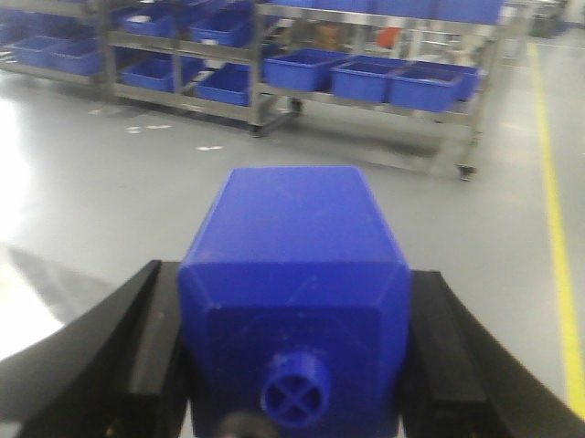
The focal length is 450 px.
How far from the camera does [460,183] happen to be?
253.4cm

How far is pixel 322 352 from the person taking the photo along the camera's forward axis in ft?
0.273

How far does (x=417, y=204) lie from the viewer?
2.335 m

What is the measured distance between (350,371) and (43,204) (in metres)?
2.446

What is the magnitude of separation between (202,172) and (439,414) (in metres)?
2.593

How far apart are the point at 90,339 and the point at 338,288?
0.044m

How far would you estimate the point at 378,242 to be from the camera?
91 mm

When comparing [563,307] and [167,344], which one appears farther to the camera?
[563,307]

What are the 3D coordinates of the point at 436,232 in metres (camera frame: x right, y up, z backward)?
(0.727, -0.160, -2.115)

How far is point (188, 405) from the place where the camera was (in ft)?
0.313

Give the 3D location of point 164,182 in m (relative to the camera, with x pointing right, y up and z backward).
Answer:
(-0.636, 0.088, -2.464)

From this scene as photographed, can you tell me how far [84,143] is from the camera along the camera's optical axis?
9.431 feet

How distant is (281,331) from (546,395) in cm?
4.4

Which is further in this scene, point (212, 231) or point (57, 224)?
point (57, 224)

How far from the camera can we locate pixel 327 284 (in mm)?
82

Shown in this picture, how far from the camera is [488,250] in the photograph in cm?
196.3

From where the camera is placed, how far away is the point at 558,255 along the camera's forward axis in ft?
6.486

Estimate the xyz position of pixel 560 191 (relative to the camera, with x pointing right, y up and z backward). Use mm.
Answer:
(1541, 38, -2504)

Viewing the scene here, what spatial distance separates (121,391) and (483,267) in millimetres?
2023

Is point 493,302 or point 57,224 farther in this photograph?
point 57,224

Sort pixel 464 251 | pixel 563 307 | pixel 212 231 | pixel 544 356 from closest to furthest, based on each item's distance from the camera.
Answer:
pixel 212 231
pixel 544 356
pixel 563 307
pixel 464 251

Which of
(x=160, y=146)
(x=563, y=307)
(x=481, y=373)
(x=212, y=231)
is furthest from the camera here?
(x=160, y=146)

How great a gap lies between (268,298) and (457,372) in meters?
0.034
